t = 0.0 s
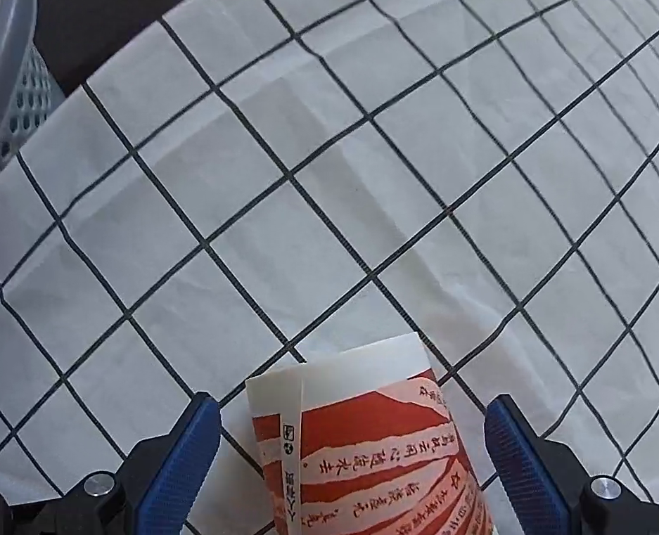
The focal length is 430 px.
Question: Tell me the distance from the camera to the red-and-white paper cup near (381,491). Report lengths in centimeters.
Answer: 8.8

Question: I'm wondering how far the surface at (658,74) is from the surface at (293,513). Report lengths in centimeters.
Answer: 28.0

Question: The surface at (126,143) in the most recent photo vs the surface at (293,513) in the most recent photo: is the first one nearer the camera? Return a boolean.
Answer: false

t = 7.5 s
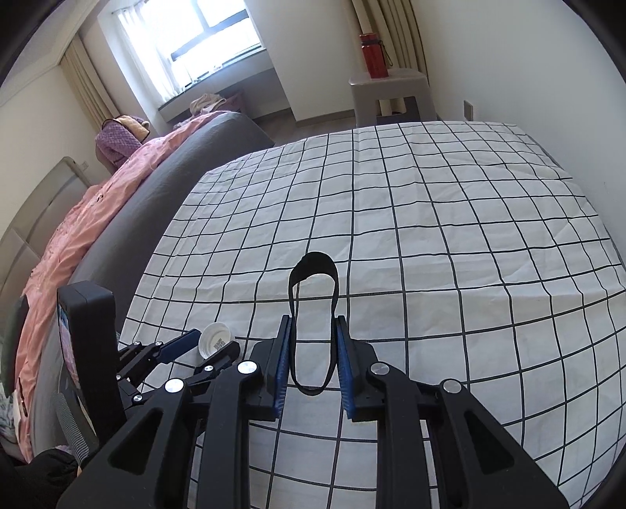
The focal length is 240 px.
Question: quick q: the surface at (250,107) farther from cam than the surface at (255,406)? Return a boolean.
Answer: true

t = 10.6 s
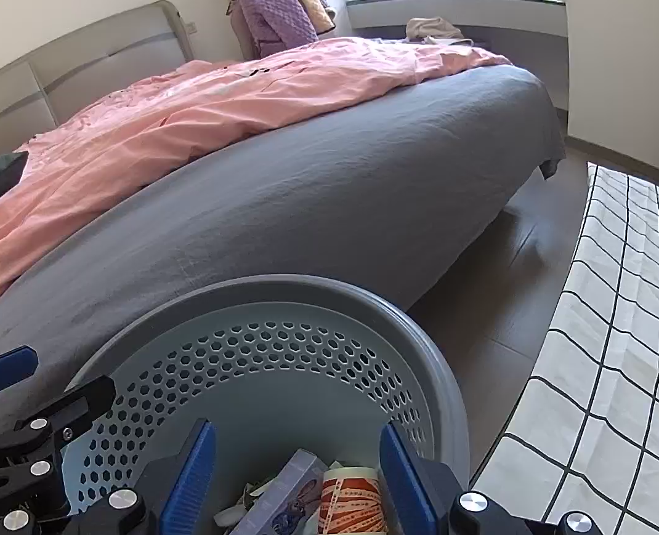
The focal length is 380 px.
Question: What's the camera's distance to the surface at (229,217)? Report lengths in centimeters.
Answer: 36.0

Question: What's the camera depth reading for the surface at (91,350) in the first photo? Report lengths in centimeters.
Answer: 14.1

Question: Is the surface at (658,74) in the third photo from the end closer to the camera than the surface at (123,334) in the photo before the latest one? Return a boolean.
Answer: true

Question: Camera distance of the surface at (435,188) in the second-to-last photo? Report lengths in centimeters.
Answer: 25.2

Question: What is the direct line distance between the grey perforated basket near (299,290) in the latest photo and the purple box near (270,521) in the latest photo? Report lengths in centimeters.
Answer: 21.9

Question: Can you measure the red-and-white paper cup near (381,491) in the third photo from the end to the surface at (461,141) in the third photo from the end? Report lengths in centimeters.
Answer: 13.0

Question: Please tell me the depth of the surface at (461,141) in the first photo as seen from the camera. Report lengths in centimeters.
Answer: 16.0

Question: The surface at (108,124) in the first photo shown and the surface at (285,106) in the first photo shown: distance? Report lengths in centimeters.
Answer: 6.8

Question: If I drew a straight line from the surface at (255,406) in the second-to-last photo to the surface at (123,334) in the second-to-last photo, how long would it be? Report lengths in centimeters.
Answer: 32.2

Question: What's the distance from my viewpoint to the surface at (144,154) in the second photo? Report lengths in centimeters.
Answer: 80.4

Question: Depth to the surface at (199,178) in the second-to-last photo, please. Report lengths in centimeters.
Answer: 72.3

